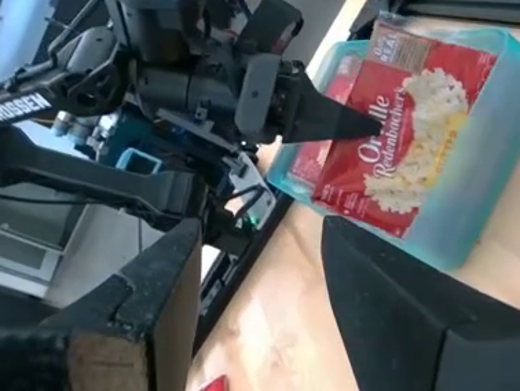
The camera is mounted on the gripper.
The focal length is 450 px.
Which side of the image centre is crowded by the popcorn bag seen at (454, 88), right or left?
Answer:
Right.
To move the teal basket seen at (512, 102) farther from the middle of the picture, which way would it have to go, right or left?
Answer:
Right.
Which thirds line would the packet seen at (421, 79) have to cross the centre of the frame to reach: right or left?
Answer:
Left.
